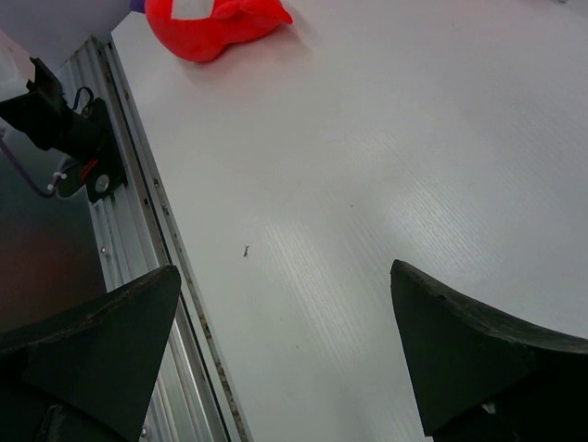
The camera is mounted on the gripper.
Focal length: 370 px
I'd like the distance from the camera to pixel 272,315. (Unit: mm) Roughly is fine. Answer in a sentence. It's roughly 357 millimetres from the lens.
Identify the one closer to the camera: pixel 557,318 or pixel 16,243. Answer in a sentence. Pixel 557,318 is nearer.
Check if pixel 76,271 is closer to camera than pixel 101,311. No.
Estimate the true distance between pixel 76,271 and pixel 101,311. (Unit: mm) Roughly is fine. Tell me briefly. Straight line: 498 millimetres.
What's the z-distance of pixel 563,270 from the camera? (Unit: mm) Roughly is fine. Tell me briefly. Close to 261 millimetres.
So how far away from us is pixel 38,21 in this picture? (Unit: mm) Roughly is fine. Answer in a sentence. It's about 666 millimetres away.
